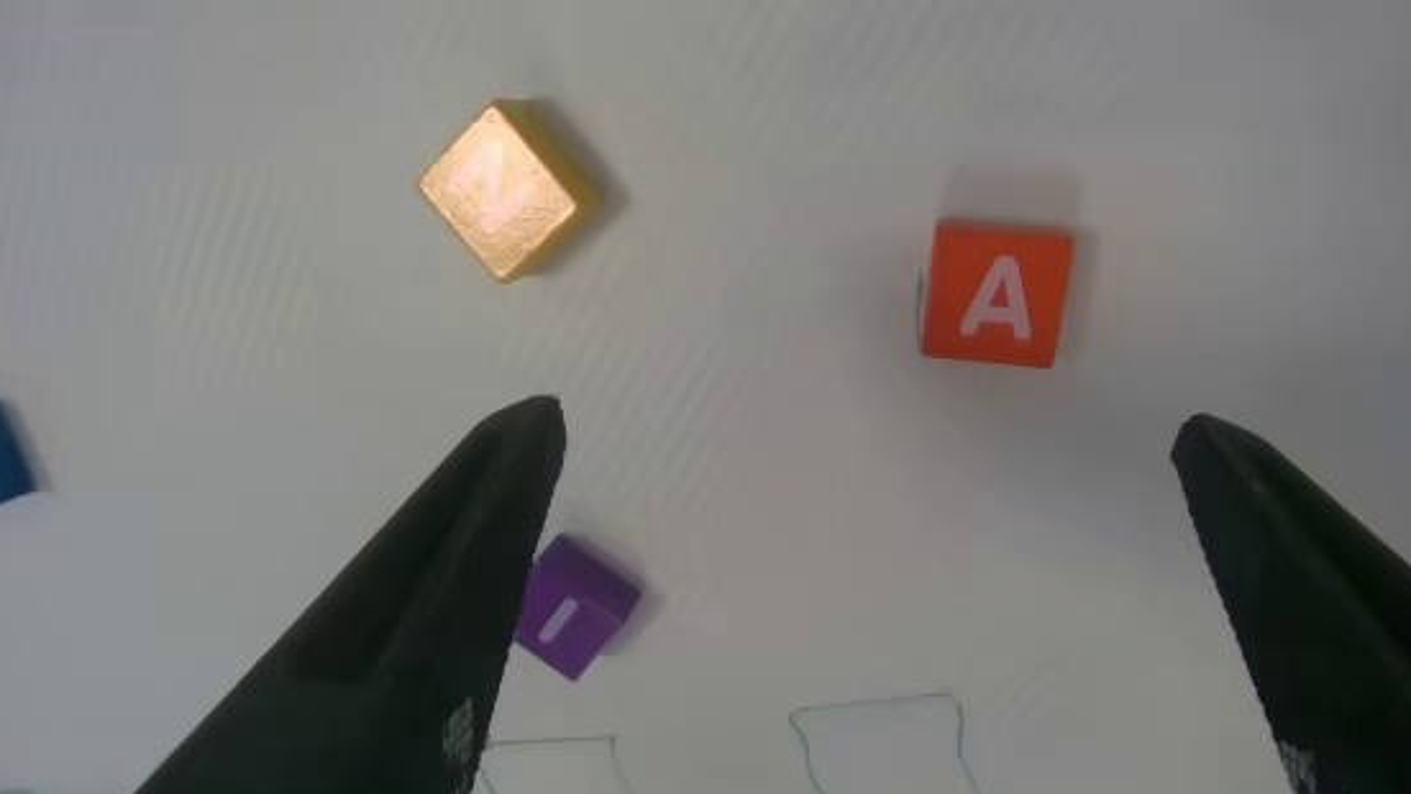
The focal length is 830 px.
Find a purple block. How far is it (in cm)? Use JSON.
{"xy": [580, 592], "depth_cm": 22.6}
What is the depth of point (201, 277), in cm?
22.2
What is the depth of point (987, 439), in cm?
21.0
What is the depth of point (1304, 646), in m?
0.093
